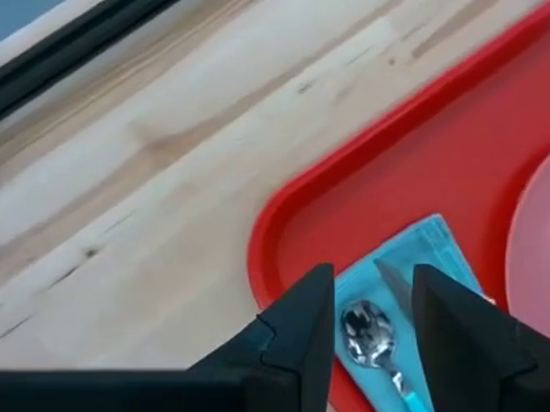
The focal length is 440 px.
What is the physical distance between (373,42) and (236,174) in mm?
150

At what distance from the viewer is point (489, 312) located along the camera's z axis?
0.240ft

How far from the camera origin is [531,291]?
32.8cm

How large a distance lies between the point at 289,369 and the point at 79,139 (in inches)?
12.69

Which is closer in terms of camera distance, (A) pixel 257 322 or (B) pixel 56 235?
(A) pixel 257 322

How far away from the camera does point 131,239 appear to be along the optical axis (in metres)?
0.338

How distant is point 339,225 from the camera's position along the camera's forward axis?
0.335 m

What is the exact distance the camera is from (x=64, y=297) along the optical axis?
33.7 centimetres

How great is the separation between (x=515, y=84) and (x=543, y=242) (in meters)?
0.131

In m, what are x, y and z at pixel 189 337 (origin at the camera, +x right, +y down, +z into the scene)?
(-0.061, 0.097, 0.335)

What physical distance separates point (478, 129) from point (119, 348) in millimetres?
321

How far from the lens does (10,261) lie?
338 millimetres

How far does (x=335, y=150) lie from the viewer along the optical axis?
31.9 cm

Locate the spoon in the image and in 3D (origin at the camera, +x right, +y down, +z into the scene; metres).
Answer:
(369, 336), at (0.070, 0.096, 0.315)

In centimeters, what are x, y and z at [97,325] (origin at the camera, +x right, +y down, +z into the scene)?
(-12.5, 8.6, 33.6)

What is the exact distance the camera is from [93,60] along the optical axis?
34.3 centimetres

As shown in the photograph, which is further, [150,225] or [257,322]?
[150,225]
